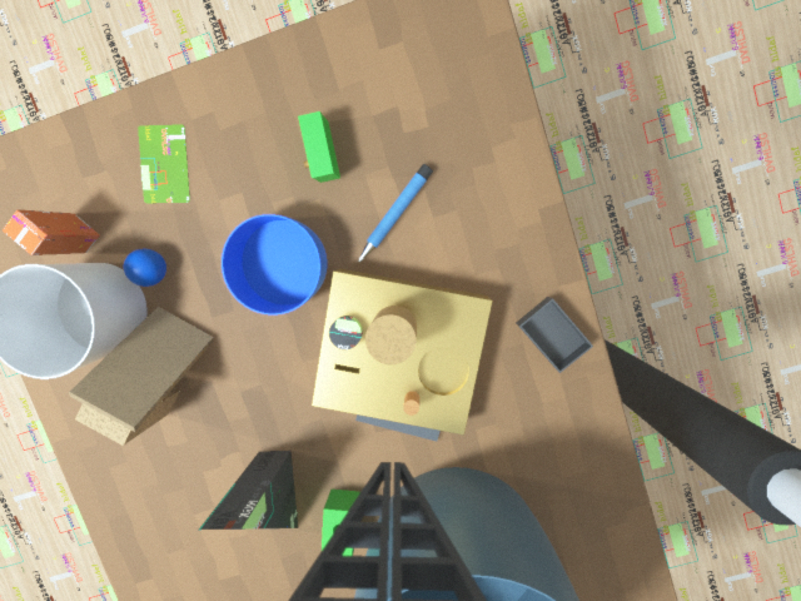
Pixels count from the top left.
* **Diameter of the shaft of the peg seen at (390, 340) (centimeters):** 4.8
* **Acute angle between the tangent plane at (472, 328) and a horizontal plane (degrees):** 0
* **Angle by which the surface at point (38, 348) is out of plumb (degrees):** 2
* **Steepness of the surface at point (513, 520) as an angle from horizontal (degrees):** 87
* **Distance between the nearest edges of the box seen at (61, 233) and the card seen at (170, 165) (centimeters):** 6.8
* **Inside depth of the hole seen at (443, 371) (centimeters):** 0.9
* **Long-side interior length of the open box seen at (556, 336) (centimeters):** 6.7
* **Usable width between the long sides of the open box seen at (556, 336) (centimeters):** 4.3
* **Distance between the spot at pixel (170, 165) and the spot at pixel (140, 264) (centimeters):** 11.9
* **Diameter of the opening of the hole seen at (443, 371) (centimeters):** 5.5
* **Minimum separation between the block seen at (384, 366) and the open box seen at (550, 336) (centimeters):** 3.8
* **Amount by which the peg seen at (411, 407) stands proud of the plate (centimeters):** 2.8
